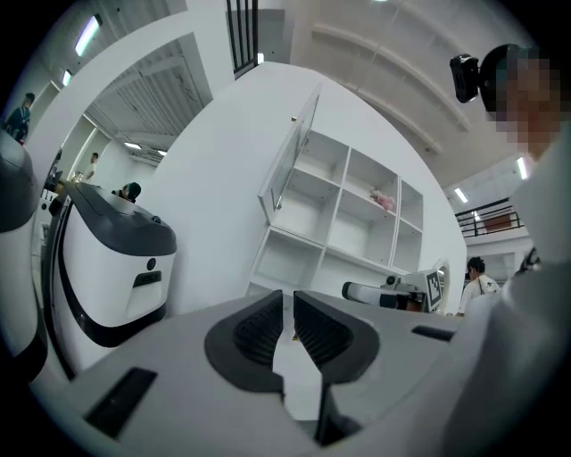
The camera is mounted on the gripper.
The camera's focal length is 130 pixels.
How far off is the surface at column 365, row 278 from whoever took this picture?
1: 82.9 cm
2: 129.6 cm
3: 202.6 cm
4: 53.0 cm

1

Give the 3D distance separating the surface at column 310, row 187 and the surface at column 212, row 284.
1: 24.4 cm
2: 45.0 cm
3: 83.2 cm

3

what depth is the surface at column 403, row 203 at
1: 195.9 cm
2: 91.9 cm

2

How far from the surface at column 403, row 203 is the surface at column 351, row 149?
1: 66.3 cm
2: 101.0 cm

1

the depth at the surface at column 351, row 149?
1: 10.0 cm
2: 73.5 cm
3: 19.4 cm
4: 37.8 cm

2

